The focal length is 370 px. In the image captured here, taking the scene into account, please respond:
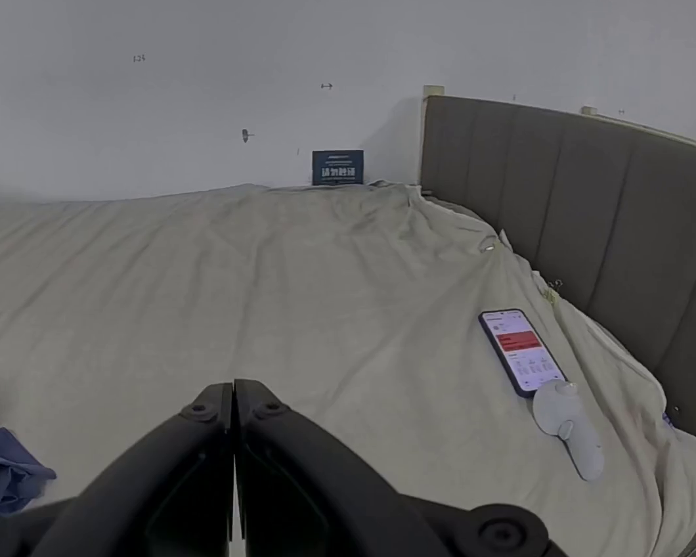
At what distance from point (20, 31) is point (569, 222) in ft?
5.347

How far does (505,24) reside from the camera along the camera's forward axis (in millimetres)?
1123

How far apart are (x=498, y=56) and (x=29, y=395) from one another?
1596 millimetres

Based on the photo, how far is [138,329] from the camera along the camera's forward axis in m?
0.482

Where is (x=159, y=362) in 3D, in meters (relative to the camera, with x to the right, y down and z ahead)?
(-0.235, 0.116, 0.435)

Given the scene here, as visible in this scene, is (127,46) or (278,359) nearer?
(278,359)

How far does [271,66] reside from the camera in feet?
3.375

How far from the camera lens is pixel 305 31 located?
100.3cm

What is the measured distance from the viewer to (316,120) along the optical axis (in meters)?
1.147

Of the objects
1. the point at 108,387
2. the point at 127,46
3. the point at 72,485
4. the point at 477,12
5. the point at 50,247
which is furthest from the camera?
the point at 477,12

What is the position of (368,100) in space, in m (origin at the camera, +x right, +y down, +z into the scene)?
(0.090, -0.578, 1.155)

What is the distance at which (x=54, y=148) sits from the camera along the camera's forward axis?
0.949 metres

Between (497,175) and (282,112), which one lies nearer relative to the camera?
(497,175)

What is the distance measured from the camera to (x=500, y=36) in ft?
3.747

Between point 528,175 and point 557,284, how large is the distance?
0.216 metres

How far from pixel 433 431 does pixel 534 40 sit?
57.40 inches

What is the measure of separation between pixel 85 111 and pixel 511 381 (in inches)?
53.00

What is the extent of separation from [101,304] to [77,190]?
0.831 metres

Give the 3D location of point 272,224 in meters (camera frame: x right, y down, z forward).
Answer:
(-0.176, -0.127, 0.863)

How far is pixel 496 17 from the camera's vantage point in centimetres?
110.4

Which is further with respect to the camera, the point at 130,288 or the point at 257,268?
the point at 257,268

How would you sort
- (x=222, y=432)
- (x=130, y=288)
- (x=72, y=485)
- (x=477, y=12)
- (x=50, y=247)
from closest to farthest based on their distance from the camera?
1. (x=222, y=432)
2. (x=72, y=485)
3. (x=130, y=288)
4. (x=50, y=247)
5. (x=477, y=12)

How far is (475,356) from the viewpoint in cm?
50.0
